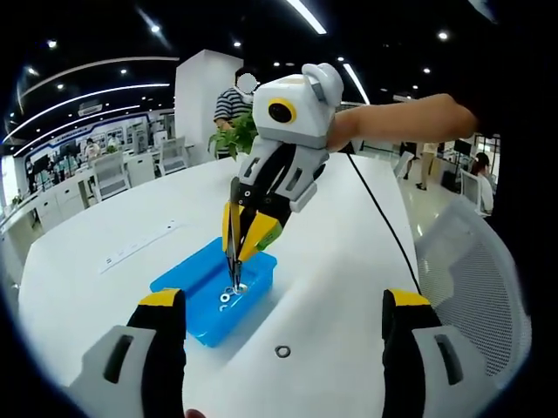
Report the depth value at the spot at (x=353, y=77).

362 cm

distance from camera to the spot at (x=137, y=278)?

26 cm

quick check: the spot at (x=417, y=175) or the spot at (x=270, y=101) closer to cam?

The spot at (x=270, y=101)

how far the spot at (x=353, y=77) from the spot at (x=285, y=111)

519 cm

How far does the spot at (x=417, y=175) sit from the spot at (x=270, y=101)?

557 cm

